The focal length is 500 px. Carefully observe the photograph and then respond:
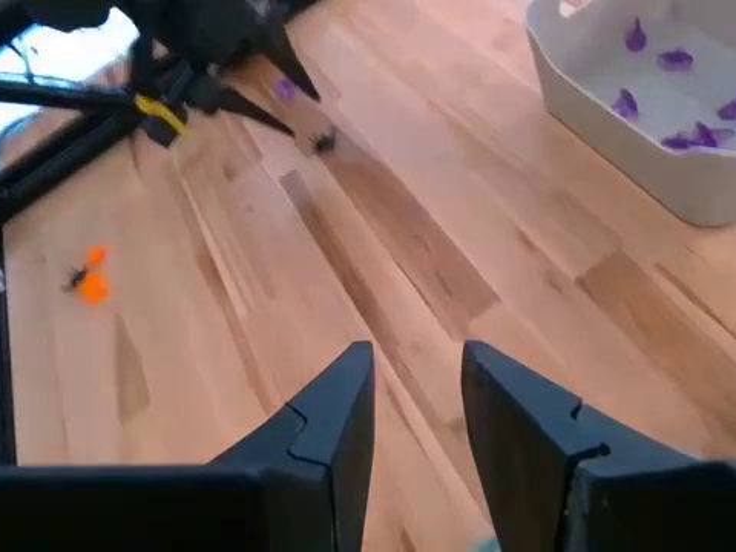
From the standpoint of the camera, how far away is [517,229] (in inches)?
14.15

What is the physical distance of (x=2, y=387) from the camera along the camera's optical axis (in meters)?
0.472

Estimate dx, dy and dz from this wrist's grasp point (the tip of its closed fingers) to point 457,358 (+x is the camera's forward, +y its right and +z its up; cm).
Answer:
(22.2, 4.7, -3.6)

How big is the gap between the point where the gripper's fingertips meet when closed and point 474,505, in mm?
217

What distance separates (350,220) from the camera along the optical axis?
419 mm

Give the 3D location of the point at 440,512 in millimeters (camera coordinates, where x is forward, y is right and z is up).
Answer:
(290, 43, -139)

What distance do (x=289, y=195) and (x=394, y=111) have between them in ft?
0.412

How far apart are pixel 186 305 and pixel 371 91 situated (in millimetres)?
268

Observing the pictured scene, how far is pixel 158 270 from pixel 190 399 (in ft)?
0.470

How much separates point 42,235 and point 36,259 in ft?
0.111

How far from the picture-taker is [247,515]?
0.115ft

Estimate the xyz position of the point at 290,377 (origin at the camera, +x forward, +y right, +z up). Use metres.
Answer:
(0.368, -0.057, -0.075)

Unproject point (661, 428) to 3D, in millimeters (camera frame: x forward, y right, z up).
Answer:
(270, 163, -85)

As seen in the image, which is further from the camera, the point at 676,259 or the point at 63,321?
the point at 63,321

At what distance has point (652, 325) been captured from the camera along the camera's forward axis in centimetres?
29.7

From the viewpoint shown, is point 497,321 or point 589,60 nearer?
point 497,321

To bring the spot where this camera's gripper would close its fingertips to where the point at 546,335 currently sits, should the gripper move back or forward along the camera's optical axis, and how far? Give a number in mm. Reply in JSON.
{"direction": "forward", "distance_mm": 208}

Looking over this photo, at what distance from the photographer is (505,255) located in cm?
35.4

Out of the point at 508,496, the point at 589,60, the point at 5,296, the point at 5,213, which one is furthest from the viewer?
the point at 5,213

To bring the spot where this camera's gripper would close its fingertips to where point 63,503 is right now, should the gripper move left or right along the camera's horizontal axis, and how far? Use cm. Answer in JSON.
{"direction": "left", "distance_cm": 3.4}

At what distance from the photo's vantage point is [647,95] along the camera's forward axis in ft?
1.201

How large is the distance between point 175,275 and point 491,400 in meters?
0.426

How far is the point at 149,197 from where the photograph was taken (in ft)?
1.742

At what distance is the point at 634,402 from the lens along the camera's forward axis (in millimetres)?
281

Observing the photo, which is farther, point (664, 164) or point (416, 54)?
point (416, 54)

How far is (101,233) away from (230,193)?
0.519 ft

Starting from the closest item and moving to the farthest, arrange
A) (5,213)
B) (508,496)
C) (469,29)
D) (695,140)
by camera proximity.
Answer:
(508,496), (695,140), (469,29), (5,213)
